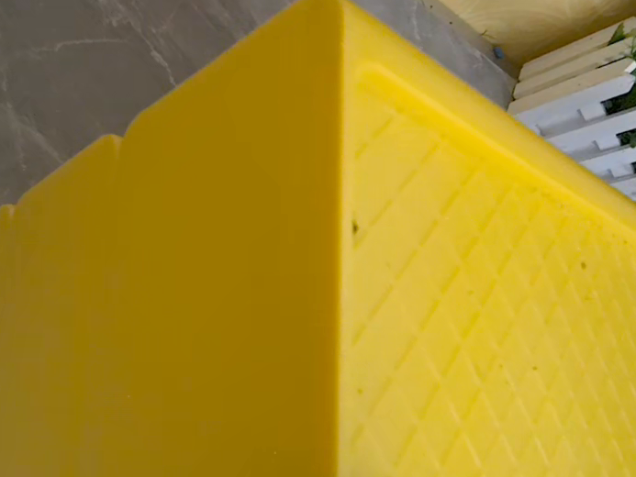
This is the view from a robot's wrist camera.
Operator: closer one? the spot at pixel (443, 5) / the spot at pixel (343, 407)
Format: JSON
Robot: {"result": "spot at pixel (343, 407)"}
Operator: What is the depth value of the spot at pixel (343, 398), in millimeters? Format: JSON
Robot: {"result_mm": 81}
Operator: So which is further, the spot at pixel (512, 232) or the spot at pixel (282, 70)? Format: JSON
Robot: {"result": "spot at pixel (512, 232)"}
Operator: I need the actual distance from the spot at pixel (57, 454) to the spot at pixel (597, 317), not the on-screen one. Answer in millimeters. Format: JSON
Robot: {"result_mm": 126}
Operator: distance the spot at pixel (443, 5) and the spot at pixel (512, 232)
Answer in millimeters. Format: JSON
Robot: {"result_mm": 508}
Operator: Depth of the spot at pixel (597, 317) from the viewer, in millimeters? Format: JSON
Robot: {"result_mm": 144}
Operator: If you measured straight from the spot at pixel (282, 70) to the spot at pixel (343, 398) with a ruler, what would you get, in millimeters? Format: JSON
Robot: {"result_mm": 51}
